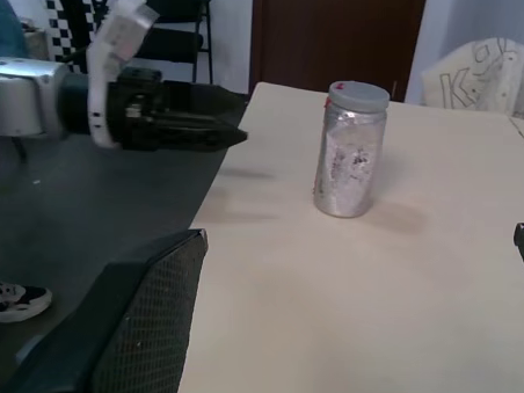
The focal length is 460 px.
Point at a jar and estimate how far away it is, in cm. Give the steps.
Pixel: (349, 148)
Opposite edges: (340, 217), (360, 82)
Size in pixels = √((360 - 340)² + (217 - 82)²) = 136 px
Real size ≈ 11.6 cm
Depth = focal length · real size / size in pixels = 460 · 11.6 / 136 = 39.2 cm
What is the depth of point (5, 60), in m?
0.352
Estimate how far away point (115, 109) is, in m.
0.343
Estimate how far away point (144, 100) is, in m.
0.351
